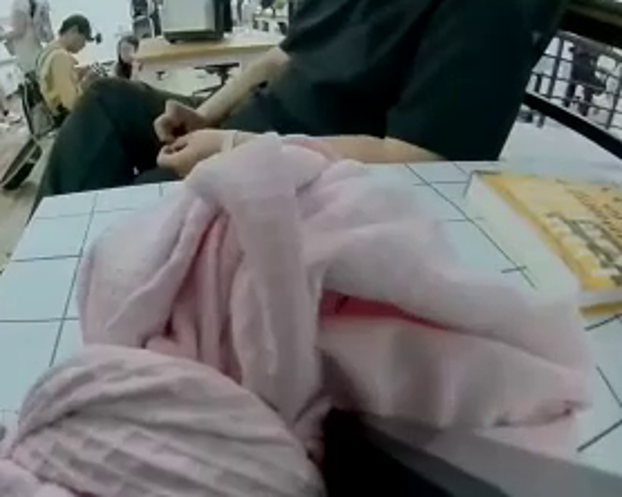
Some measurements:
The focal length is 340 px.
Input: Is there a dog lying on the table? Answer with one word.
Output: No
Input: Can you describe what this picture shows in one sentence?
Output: Crumpled pink fabric lies on a white table with a dark grid pattern, near a yellow-covered book, while a person in dark clothes sits behind it and other people are in the background.
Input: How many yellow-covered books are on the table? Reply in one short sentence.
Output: There is one yellow-covered book on the table.
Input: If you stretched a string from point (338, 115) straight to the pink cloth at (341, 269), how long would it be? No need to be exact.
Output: The distance is about 48 centimetres.
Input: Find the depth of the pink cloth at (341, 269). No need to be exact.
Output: Around 9 centimetres.
